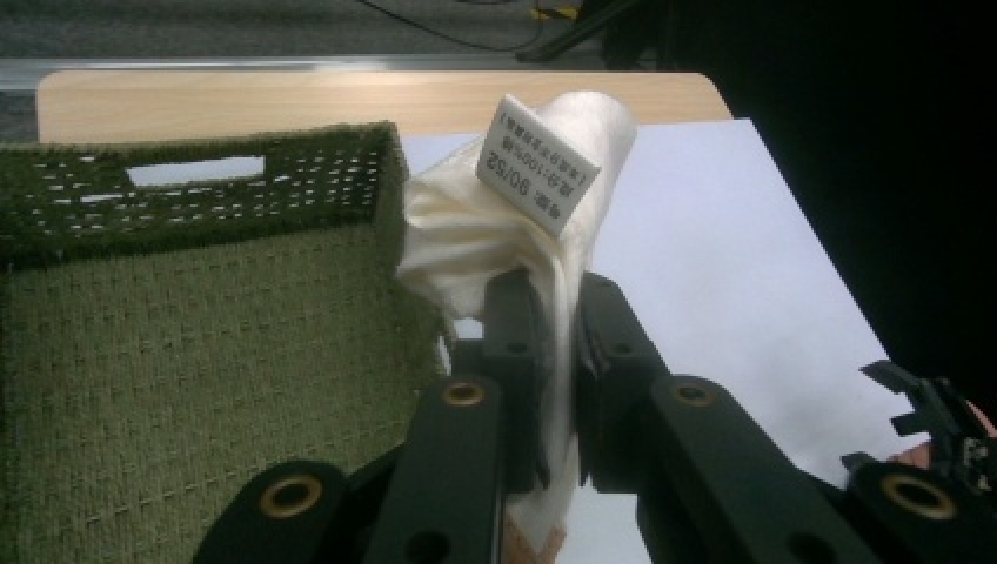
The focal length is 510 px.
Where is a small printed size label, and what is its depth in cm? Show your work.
Pixel: (530, 165)
Edge pixels: (489, 132), (578, 201)
Size in pixels = sqrt((578 - 489)^2 + (201 - 132)^2) = 113 px
True size ≈ 2.1 cm
Depth = focal length * true size / size in pixels = 510 * 2.1 / 113 = 9.5 cm
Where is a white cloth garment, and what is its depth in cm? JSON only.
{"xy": [471, 238], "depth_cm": 10.6}
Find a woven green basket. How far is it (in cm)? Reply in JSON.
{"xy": [219, 337], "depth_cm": 36.6}
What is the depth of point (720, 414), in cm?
6.6
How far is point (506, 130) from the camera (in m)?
0.09
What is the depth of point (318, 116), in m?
0.50
